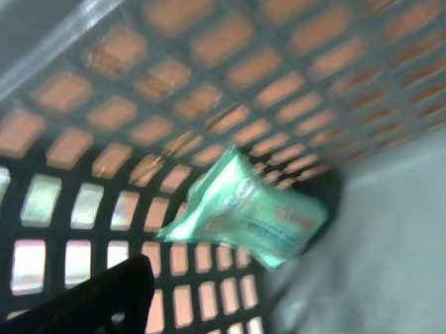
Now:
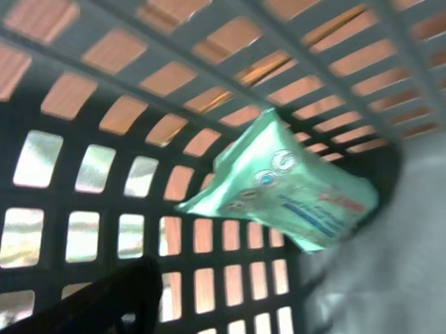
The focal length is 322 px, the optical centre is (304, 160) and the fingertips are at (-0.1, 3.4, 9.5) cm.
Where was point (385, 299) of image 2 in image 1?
[340, 301]
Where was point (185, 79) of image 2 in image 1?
[165, 130]
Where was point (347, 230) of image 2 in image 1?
[303, 243]
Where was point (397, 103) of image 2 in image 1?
[332, 136]
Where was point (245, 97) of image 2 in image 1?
[211, 138]
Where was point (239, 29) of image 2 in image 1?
[208, 91]
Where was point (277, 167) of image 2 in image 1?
[240, 193]
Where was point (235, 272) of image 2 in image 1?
[209, 289]
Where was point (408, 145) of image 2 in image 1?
[347, 169]
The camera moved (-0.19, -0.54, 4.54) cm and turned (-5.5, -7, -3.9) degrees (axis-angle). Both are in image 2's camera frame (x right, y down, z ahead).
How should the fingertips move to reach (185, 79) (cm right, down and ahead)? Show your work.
In image 1: (165, 130)
Lens distortion: small
Corrected for the turn = (165, 130) rotated by (5.5, 7, 3.9) degrees = (211, 93)
Disparity in x = 211 − 185 = 26 px
Pixels from centre = 211 − 304 = -93 px
Depth = (focal length × move right − pixels from centre × move ahead) / disparity = (322 × (-0.19) − (-93) × 4.54) / 26 = (-61.18 − (-422.22)) / 26 = 361.04 / 26 = 13.9 cm
Right of the camera = (x − centre x) × depth / focal length = (185 − 304) × 13.9 / 322 = -5.1 cm
Down from the camera = (y − centre y) × depth / focal length = (79 − 160) × 13.9 / 322 = -3.5 cm
Offset = (right, down, depth) − fingertips = (-5.1, -3.5, 13.9) − (-0.1, 3.4, 9.5) = (-5.0, -6.9, 4.4) cm
Between the fingers? no
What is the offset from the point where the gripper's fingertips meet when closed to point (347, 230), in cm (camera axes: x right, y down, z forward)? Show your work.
In image 1: (303, 243)
Lens distortion: small
Corrected for the turn = (303, 243) rotated by (5.5, 7, 3.9) degrees = (338, 212)
Disparity in y = 212 − 230 = -18 px
Pixels from centre = 212 − 160 = 52 px
Depth = (focal length × move down − pixels from centre × move ahead) / disparity = (322 × (-0.54) − 52 × 4.54) / (-18) = (-173.88 − 236.08) / (-18) = -409.96 / (-18) = 22.8 cm
Right of the camera = (x − centre x) × depth / focal length = (347 − 304) × 22.8 / 322 = 3.0 cm
Down from the camera = (y − centre y) × depth / focal length = (230 − 160) × 22.8 / 322 = 5.0 cm
Offset = (right, down, depth) − fingertips = (3.0, 5.0, 22.8) − (-0.1, 3.4, 9.5) = (3.1, 1.6, 13.3) cm
Between the fingers? no
